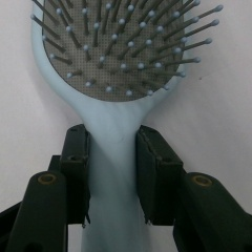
[INFO] line length the handle at (112, 173) to the spot at (161, 163): 2.1 cm.
[INFO] range the spot at (3, 110) to the spot at (13, 199): 4.5 cm.
[INFO] further back: the spot at (3, 110) or the spot at (134, 150): The spot at (3, 110).
[INFO] distance the spot at (248, 52) to the spot at (190, 71): 3.1 cm.
[INFO] deeper object, the spot at (190, 71) vs the handle at (112, 173): The spot at (190, 71).
[INFO] farther target (the spot at (13, 199), the spot at (248, 52)): The spot at (248, 52).
[INFO] distance from camera to the spot at (161, 163): 7.0 cm.
